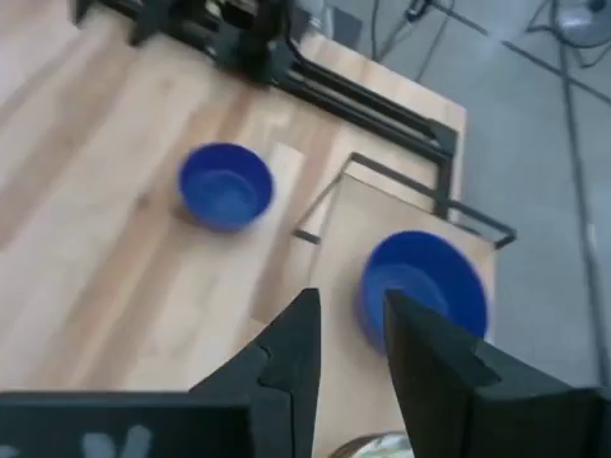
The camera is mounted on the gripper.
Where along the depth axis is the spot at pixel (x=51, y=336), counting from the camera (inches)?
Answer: 16.3
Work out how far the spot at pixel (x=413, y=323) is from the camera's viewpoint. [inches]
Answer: 3.2
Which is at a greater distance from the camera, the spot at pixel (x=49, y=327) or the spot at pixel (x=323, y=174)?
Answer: spot at pixel (x=323, y=174)
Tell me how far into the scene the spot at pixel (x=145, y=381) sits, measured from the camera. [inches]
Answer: 16.7
